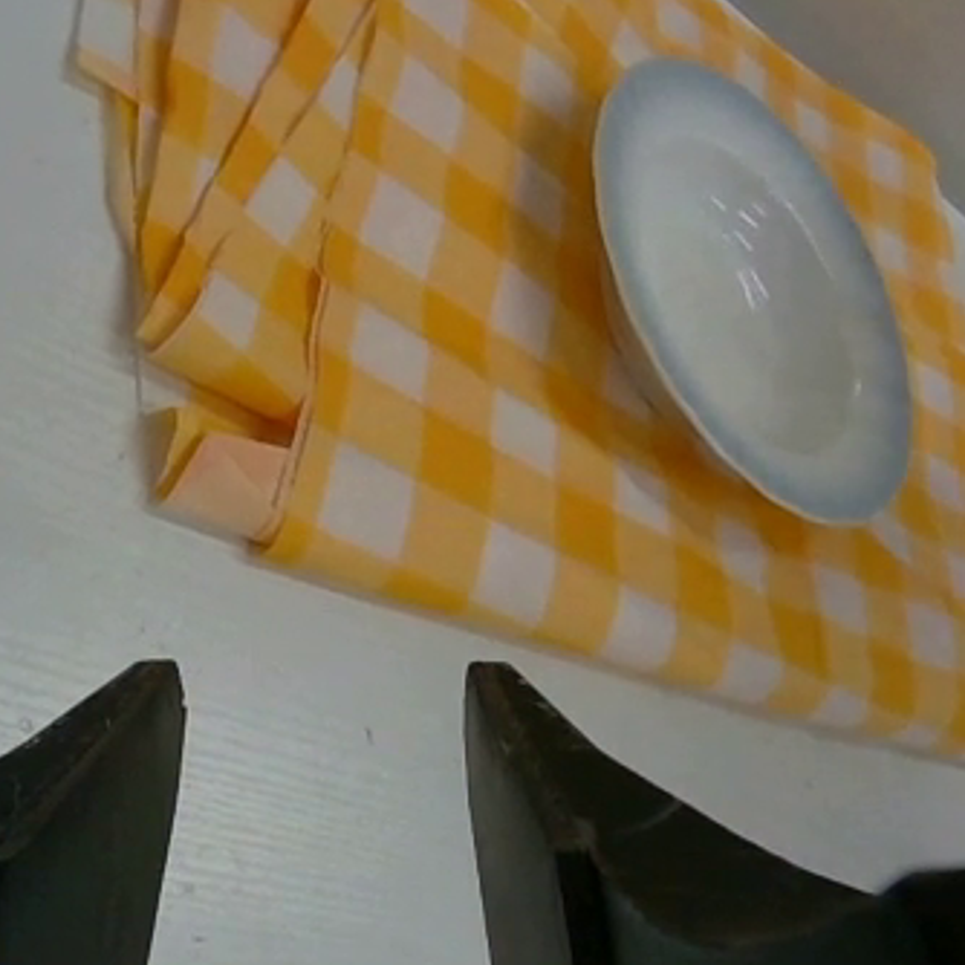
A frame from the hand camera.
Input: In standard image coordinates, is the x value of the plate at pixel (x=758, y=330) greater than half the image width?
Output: Yes
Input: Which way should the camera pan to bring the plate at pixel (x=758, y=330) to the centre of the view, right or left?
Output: Right
